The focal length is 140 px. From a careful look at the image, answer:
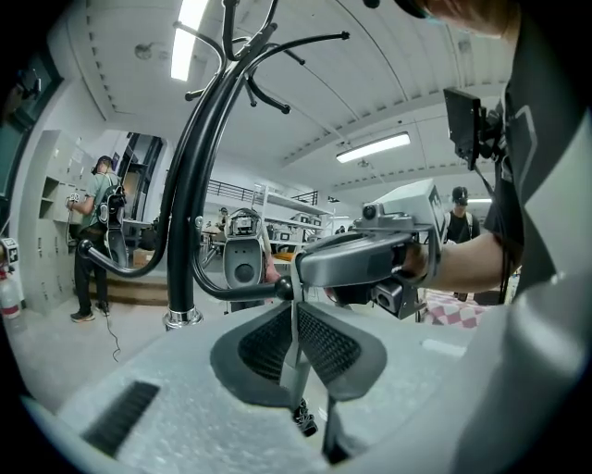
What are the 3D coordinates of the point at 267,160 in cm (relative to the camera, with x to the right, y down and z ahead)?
(-64.2, -163.6, 292.7)

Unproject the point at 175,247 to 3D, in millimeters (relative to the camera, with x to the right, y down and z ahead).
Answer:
(-143, 18, 135)

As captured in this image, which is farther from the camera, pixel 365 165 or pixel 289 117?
pixel 365 165

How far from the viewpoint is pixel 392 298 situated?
126 mm

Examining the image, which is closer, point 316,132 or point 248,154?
point 316,132

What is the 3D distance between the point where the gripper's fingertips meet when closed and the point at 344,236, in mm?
87

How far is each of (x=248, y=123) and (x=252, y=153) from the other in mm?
810

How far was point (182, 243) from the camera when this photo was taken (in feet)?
0.452

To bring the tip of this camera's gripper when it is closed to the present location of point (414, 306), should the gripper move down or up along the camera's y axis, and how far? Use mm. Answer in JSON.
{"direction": "down", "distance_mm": 36}

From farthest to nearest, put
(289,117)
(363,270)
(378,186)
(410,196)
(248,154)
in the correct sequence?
(378,186)
(248,154)
(289,117)
(410,196)
(363,270)

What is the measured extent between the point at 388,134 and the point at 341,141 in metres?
0.782

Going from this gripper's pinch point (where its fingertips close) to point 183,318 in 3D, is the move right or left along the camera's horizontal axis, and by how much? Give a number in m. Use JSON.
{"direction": "left", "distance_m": 0.151}

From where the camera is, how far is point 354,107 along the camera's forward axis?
56.04 inches

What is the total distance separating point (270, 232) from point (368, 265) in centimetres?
253.8

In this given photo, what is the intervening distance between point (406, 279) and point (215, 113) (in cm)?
31.7

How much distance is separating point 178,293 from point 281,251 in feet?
10.281

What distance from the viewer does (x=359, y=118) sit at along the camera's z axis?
158.2 centimetres

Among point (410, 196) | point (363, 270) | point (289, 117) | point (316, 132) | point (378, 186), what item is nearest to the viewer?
point (363, 270)

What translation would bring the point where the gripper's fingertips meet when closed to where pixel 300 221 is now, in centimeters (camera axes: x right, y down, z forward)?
(7.7, -29.4, 288.7)

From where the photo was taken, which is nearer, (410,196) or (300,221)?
(410,196)

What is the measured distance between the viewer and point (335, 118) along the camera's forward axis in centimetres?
168.8

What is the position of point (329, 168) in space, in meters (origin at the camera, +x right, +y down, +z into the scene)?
(0.813, -1.551, 3.170)

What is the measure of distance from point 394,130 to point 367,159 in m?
0.961

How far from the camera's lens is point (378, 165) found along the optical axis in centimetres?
269.6

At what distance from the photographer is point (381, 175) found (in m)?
3.098

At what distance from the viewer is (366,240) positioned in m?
0.121

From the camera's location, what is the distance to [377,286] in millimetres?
147
